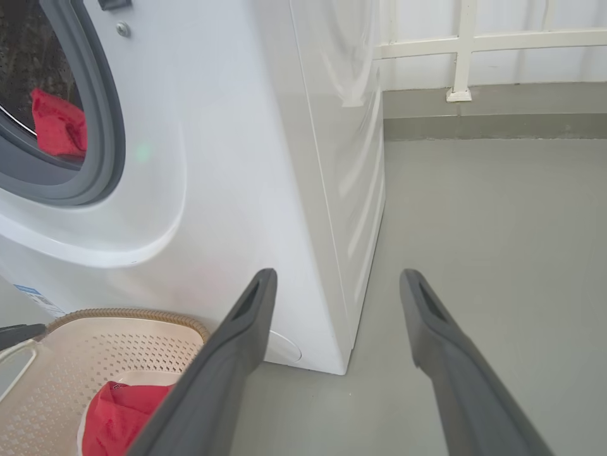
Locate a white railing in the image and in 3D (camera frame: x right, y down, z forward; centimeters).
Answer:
[461,44], at (41.0, -47.9, 76.8)

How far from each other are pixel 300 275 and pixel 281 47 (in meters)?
0.177

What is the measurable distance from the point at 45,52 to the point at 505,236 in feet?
2.675

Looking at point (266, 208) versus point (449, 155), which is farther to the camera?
point (449, 155)

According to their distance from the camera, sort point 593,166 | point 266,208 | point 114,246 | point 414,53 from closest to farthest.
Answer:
1. point 266,208
2. point 114,246
3. point 593,166
4. point 414,53

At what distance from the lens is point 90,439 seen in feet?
1.282

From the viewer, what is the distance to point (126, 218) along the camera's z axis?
33.6cm

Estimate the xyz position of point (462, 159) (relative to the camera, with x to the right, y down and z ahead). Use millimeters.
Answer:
(403, -173, 760)

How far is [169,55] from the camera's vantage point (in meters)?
0.179

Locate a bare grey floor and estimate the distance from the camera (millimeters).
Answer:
(556, 254), 493 millimeters

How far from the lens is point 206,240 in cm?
28.7

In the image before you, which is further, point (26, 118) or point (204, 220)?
point (26, 118)

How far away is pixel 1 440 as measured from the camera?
376 millimetres

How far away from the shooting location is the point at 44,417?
0.428 meters

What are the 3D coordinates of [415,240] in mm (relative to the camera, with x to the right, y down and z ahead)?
(215, 24, 584)

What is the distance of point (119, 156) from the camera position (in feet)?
0.910

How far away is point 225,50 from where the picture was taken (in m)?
0.164

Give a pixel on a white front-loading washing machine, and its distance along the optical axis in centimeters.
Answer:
[227, 159], 21.4 centimeters

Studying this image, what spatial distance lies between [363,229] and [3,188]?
0.439 metres

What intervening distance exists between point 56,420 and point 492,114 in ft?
3.498
